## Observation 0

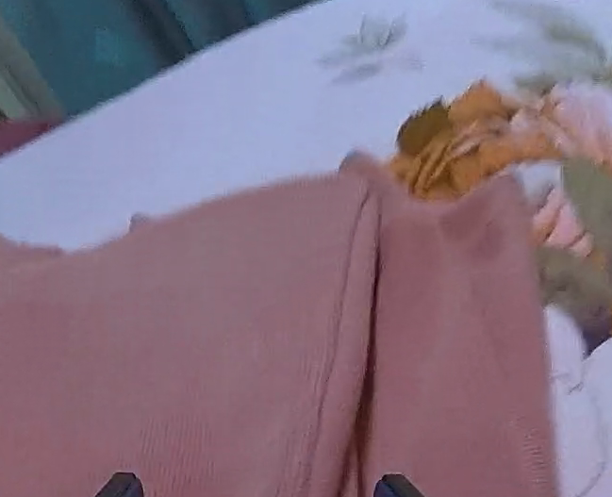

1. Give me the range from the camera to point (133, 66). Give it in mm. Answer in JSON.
{"estimate_mm": 1321}
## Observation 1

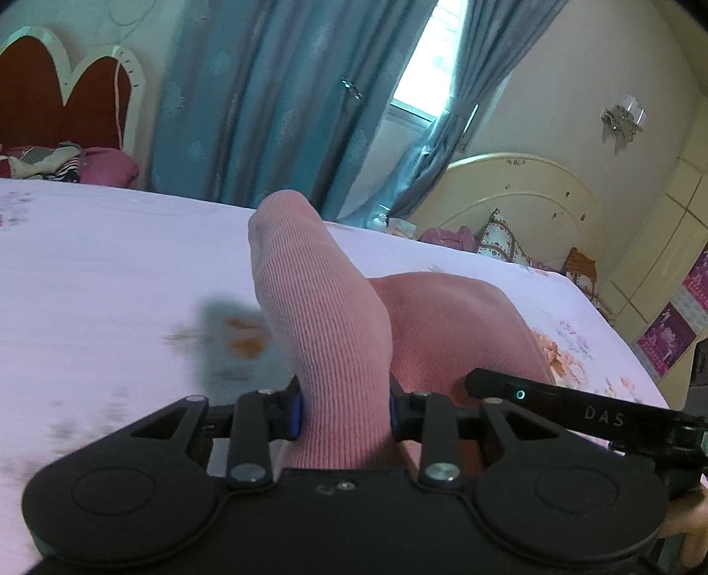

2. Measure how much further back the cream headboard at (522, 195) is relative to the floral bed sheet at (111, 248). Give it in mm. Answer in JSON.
{"estimate_mm": 1189}
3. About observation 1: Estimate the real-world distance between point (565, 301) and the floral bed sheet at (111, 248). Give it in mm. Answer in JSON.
{"estimate_mm": 930}
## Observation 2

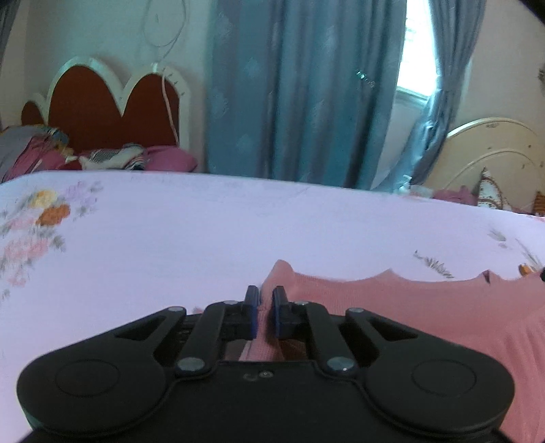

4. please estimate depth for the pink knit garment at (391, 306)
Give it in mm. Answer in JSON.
{"estimate_mm": 199}
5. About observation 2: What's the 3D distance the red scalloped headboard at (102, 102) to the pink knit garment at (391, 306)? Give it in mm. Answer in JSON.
{"estimate_mm": 1503}
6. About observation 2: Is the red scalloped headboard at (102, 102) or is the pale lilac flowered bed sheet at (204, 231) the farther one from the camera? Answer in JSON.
{"estimate": "red scalloped headboard"}
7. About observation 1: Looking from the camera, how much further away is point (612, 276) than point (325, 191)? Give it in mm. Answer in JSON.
{"estimate_mm": 808}
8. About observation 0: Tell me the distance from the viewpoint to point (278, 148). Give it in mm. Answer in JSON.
{"estimate_mm": 347}
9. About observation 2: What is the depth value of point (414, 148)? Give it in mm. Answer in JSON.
{"estimate_mm": 1091}
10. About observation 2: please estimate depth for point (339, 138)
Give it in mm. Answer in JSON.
{"estimate_mm": 1098}
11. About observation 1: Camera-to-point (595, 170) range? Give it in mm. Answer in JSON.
{"estimate_mm": 1476}
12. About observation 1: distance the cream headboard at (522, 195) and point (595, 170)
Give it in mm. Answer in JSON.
{"estimate_mm": 648}
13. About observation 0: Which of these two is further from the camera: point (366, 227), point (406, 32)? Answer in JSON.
{"estimate": "point (406, 32)"}
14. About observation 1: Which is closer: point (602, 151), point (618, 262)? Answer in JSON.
{"estimate": "point (602, 151)"}
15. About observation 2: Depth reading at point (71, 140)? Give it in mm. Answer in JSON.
{"estimate_mm": 1108}
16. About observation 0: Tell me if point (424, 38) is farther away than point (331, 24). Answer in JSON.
{"estimate": false}
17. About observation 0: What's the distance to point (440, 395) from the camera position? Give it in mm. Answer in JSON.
{"estimate_mm": 174}
